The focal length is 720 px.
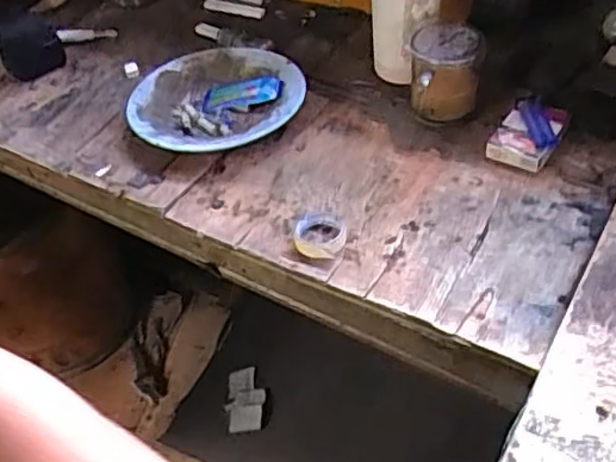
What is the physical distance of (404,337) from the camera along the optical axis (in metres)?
0.656

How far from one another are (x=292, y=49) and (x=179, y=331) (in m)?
0.928

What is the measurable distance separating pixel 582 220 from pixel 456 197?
119mm

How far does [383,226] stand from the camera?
0.694m

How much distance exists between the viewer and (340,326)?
0.712 m

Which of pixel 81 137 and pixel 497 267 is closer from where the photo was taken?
pixel 497 267

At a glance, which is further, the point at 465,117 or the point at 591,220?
the point at 465,117

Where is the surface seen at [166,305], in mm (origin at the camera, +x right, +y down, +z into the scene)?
(-344, 181, 1764)

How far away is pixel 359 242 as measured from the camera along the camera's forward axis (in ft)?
2.227

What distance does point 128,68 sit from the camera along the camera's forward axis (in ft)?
3.054

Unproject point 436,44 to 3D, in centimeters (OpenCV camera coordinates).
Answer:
(13.5, -19.5, 75.6)

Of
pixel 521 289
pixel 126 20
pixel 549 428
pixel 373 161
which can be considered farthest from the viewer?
pixel 126 20

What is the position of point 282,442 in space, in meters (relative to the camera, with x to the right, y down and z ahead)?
(-0.060, 0.514, 1.755)

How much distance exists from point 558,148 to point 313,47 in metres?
0.345

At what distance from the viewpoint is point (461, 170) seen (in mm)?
740

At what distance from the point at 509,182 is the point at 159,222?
360 mm

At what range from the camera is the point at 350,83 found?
0.873 meters

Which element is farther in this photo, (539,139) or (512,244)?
(539,139)

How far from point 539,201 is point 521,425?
25.8 cm

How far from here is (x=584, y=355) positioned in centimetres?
55.0

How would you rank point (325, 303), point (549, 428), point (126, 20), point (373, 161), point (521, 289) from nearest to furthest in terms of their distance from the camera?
point (549, 428)
point (521, 289)
point (325, 303)
point (373, 161)
point (126, 20)

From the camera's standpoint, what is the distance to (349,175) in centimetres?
75.6
